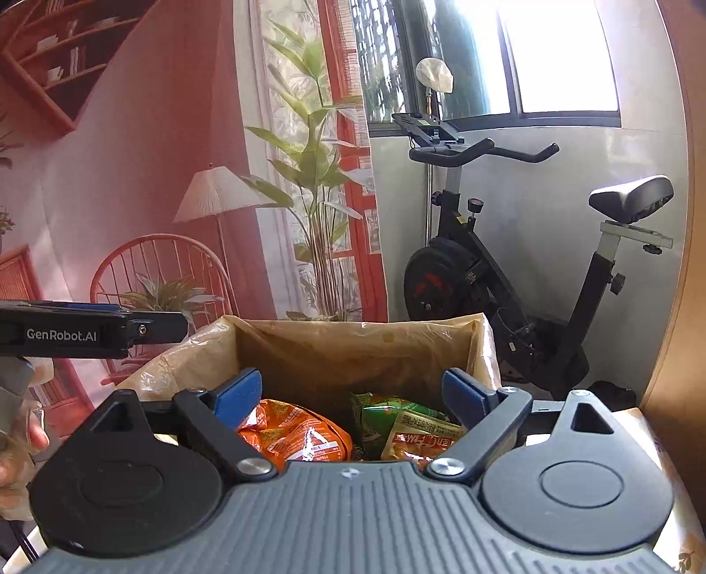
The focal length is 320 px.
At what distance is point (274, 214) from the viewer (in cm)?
86.6

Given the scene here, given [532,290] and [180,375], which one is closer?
[180,375]

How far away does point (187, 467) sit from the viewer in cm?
5.2

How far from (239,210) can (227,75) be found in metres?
0.379

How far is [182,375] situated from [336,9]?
108.7 cm

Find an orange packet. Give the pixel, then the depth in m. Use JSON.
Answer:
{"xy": [296, 433], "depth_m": 0.216}

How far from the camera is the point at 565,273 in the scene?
3.146 feet

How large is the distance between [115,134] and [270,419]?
794 mm

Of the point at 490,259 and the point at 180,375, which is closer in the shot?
the point at 180,375

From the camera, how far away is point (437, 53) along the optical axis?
128.4 cm

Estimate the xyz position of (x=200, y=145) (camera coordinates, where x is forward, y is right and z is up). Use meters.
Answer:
(0.714, -0.381, 0.369)

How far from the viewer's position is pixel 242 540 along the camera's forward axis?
37mm

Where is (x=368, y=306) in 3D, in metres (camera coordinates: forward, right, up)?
(1.114, 0.060, -0.049)

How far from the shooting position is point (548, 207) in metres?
0.948

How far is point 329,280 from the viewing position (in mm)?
1016

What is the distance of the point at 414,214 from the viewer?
137.1cm

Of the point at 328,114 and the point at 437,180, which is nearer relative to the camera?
the point at 328,114

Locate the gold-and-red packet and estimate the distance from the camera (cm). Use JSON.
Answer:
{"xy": [419, 437], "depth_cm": 23.7}

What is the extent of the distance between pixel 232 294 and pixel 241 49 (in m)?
0.690
